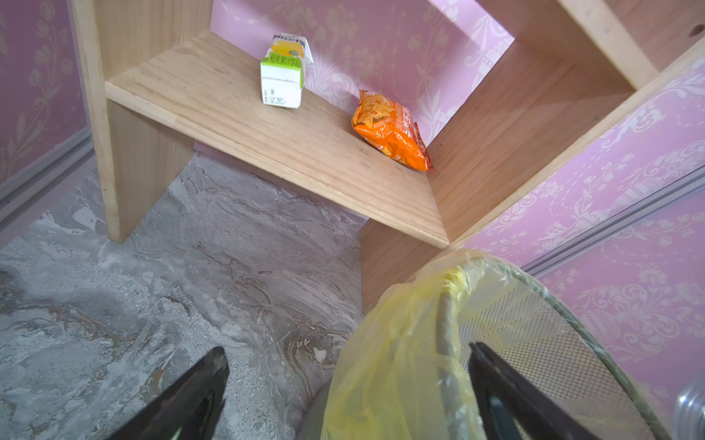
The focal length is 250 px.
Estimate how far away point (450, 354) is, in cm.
12.7
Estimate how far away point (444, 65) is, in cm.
43.5
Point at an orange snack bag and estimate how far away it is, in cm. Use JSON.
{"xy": [383, 123], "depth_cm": 34.4}
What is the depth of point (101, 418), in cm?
23.0
